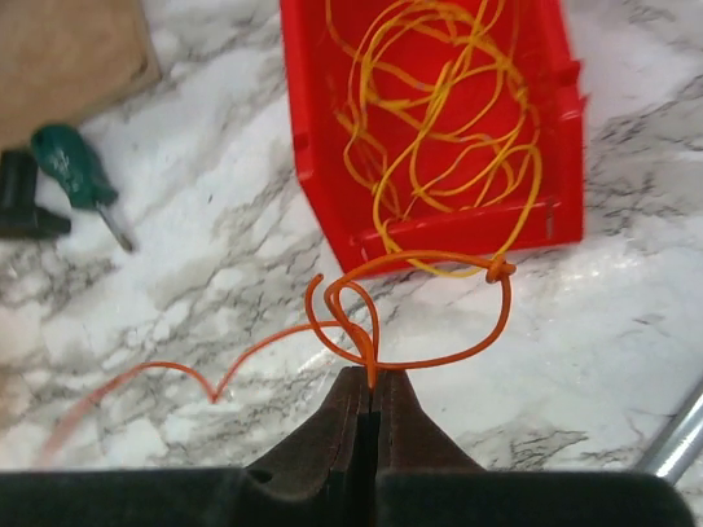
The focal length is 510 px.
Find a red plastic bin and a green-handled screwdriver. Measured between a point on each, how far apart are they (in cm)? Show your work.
Red plastic bin: pixel (549, 219), depth ~ 23.1 cm
Green-handled screwdriver: pixel (78, 168), depth ~ 32.0 cm
Offset in the image plane ~ 27.7 cm
Depth offset = 32.0 - 23.1 = 8.9 cm
Total distance = sqrt(offset in the image plane**2 + depth offset**2) = sqrt(27.7**2 + 8.9**2) = 29.1 cm
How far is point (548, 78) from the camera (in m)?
0.208
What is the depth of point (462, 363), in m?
0.278
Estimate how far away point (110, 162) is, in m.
0.344
